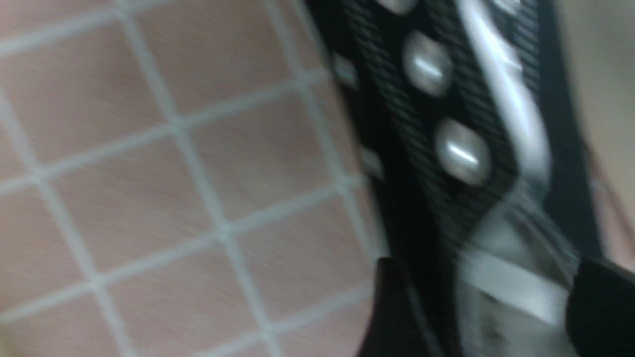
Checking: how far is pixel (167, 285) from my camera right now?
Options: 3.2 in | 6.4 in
6.4 in
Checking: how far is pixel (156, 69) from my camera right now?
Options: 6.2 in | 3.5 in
6.2 in
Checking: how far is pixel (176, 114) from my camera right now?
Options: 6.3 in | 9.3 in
6.3 in
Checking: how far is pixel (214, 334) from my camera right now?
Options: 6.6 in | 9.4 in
6.6 in
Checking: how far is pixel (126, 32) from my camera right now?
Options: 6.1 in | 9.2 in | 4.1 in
6.1 in
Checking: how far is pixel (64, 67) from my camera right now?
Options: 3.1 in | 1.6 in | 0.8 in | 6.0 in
6.0 in
